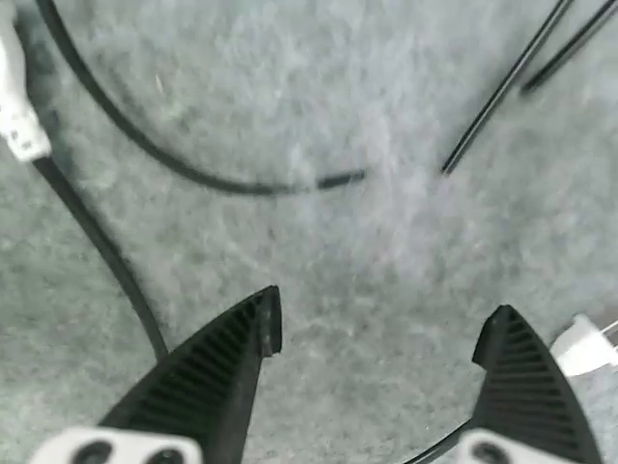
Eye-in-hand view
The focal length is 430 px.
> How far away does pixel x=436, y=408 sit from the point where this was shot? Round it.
0.19m
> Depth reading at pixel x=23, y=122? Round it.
0.12m
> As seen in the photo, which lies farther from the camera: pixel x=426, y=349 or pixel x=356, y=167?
Pixel x=426, y=349
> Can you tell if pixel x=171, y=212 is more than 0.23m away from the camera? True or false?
False
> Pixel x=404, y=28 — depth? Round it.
0.12m
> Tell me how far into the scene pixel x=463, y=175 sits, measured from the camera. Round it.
0.14m
